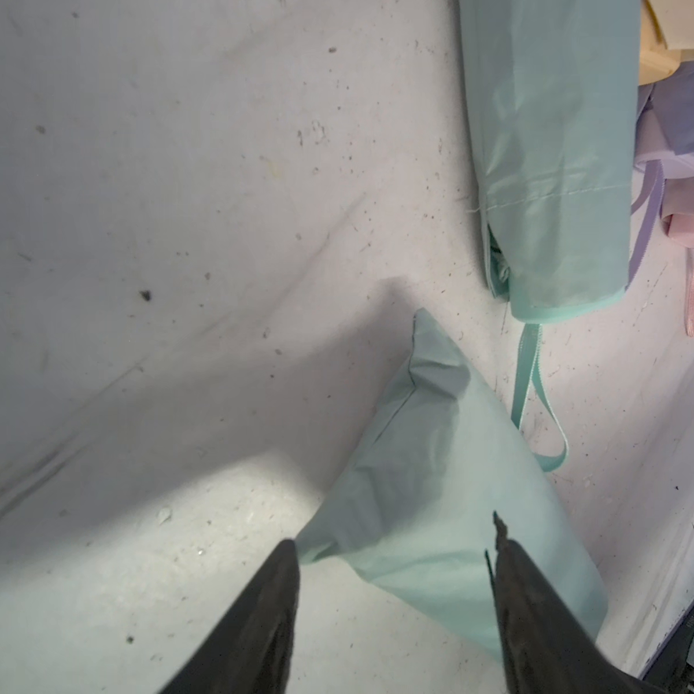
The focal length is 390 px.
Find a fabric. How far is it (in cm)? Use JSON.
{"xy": [550, 56], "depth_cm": 12.3}
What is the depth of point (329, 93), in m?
0.118
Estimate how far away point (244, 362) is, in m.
0.114
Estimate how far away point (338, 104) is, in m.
0.120
